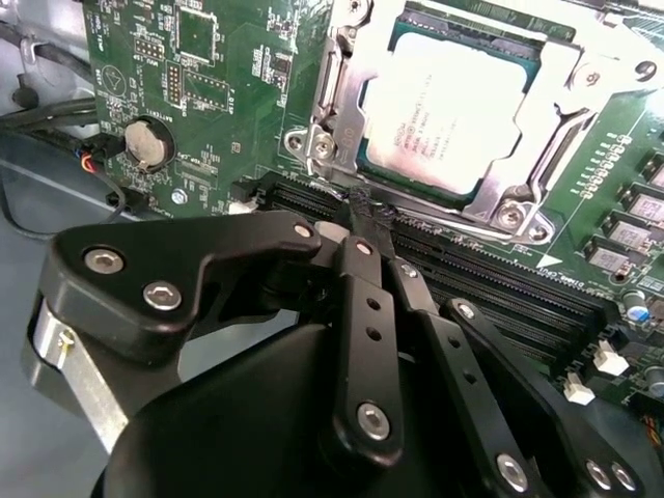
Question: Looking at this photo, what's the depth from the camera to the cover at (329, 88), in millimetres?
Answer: Around 137 mm.

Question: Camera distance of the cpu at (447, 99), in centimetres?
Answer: Around 12.4 cm.

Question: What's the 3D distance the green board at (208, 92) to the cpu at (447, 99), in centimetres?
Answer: Around 9.2 cm.

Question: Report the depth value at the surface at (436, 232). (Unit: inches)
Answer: Around 6.2 in.

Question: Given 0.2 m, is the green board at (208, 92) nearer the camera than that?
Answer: Yes.

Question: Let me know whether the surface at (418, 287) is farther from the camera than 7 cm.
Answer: Yes.

